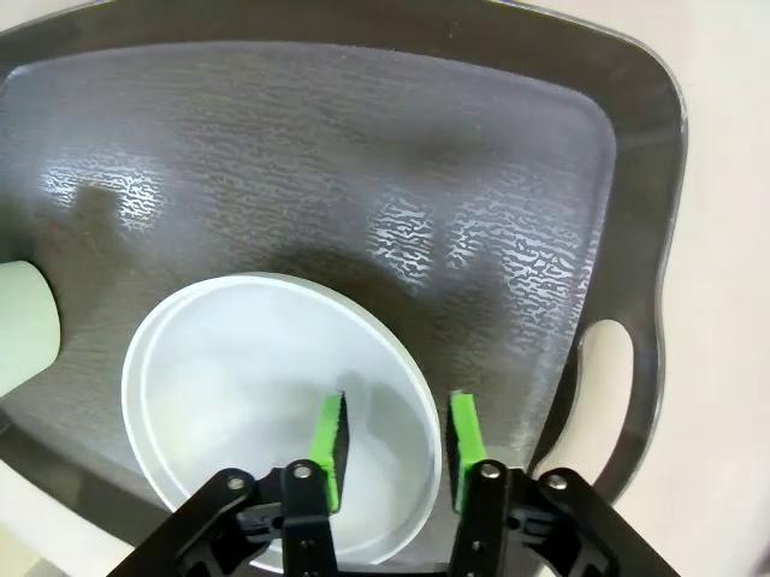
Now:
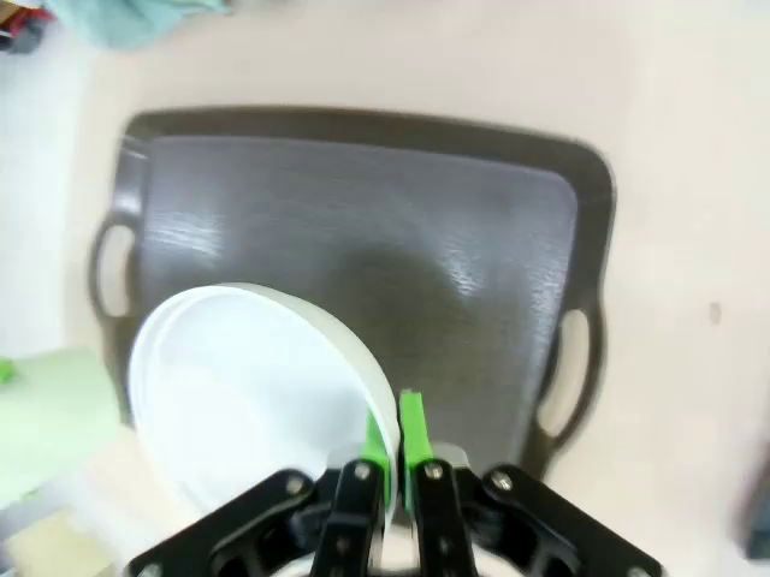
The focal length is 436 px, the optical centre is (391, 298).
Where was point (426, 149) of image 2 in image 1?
[361, 46]
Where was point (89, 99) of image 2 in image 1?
out of view
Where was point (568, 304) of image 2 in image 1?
[595, 310]
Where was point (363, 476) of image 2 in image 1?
on the gripper
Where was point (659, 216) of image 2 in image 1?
[728, 175]
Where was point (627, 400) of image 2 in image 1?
[663, 444]
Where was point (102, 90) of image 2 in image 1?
out of view
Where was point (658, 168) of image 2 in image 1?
[725, 104]
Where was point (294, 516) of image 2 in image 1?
on the gripper
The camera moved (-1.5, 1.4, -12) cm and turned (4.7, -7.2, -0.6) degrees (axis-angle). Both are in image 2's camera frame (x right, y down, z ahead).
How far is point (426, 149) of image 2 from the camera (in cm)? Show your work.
Match in image 1: (361, 46)
Lens distortion: too large to triangulate
Depth ≈ 27.6 cm
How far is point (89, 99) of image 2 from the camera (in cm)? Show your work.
Match in image 1: out of view, so can't triangulate
Depth ≈ 35.6 cm
